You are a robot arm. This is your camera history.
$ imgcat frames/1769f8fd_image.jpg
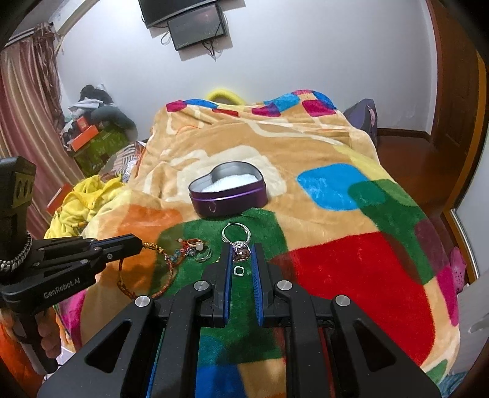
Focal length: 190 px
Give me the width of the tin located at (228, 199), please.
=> 9.5 cm
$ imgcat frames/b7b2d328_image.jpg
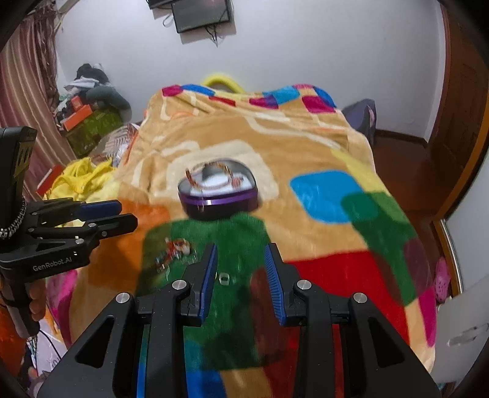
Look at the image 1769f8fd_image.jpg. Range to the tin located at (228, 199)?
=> 22.2 cm
